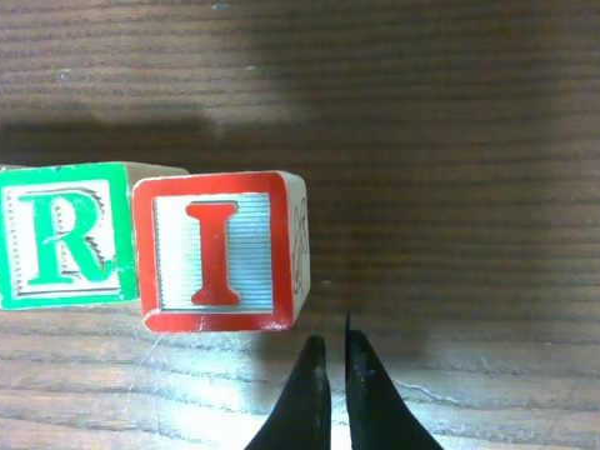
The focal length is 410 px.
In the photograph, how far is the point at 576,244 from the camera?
0.316 ft

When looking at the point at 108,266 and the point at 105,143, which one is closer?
the point at 108,266

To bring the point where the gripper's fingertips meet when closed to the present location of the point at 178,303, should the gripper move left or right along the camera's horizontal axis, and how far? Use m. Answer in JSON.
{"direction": "left", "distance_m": 0.030}

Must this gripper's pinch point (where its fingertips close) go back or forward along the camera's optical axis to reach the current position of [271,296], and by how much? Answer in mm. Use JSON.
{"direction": "back", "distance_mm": 18}

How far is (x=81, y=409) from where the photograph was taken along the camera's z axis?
11.8 cm

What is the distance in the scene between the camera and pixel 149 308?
0.081m

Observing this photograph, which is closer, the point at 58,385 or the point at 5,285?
the point at 5,285

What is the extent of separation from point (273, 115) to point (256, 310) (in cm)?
5.2

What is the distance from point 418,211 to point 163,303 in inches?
2.48

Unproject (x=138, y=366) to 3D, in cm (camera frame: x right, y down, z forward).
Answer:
(-4.4, 3.9, 11.5)

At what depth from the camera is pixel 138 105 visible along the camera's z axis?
0.109 meters

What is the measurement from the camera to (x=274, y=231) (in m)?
0.075

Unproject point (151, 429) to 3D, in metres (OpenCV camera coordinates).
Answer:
(-0.041, 0.057, 0.116)

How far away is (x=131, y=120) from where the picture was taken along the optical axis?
0.360 ft

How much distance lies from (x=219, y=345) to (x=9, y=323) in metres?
0.061

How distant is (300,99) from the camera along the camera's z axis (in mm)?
103

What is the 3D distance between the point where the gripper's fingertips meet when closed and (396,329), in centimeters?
2.2

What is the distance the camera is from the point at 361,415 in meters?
0.062

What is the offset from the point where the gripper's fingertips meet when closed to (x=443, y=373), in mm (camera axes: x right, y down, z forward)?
(31, 4, 8)

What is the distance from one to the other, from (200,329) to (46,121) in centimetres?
7.6

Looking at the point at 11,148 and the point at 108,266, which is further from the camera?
the point at 11,148

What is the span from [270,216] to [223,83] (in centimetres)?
4.8

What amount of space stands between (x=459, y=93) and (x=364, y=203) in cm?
3.6

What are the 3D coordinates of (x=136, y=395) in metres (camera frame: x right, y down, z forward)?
(-0.045, 0.047, 0.115)

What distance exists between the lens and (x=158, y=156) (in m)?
0.109
